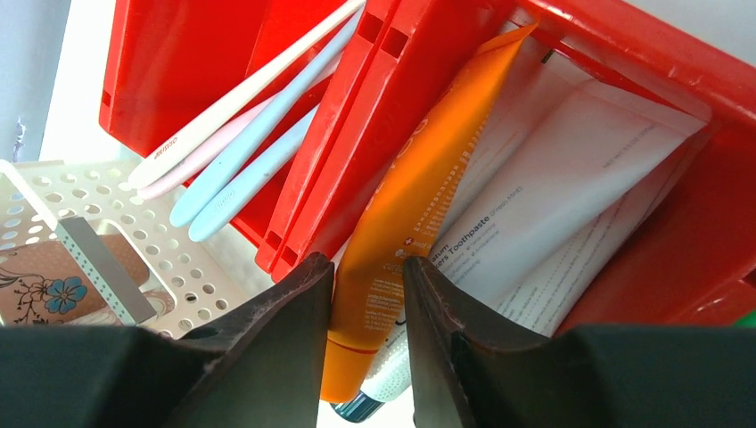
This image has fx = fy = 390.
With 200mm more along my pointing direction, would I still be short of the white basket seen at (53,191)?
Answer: No.
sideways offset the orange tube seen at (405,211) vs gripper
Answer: About 12mm right, I think.
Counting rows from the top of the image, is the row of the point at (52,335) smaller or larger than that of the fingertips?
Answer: The row number is larger for the point at (52,335).
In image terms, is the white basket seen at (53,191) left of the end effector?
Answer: Yes.
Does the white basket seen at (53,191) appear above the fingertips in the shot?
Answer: Yes.
